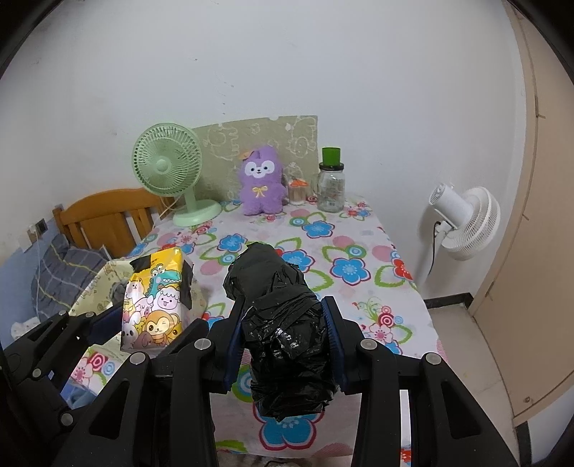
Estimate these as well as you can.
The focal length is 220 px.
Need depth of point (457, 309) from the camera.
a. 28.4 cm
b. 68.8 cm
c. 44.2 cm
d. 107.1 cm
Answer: d.
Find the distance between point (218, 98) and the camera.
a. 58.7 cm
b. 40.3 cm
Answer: a.
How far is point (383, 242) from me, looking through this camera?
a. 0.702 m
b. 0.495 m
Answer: b.
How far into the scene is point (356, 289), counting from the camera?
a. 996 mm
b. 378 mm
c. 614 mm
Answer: b.
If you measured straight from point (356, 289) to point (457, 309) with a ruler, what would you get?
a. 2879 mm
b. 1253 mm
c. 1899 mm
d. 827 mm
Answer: b.
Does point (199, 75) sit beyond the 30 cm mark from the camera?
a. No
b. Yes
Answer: b.
